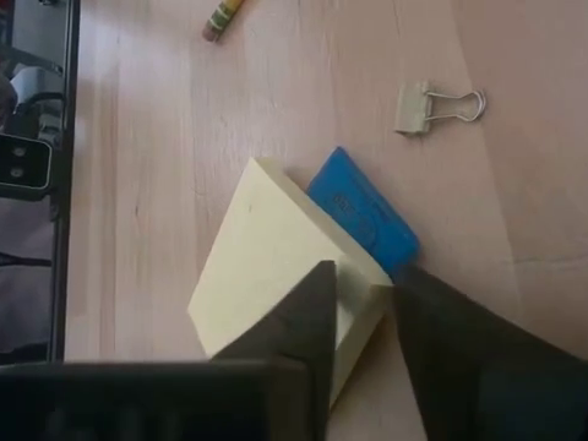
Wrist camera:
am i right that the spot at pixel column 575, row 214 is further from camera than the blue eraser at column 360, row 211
No
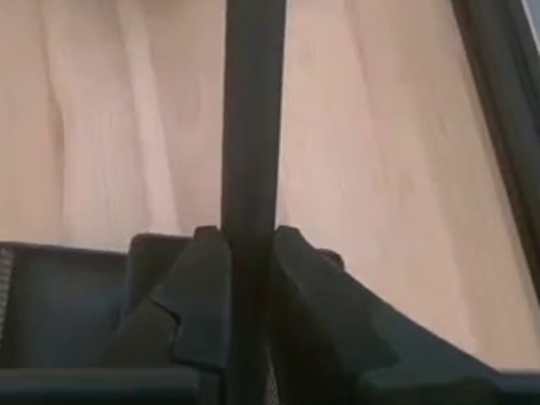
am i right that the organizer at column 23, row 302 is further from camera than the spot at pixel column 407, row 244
No
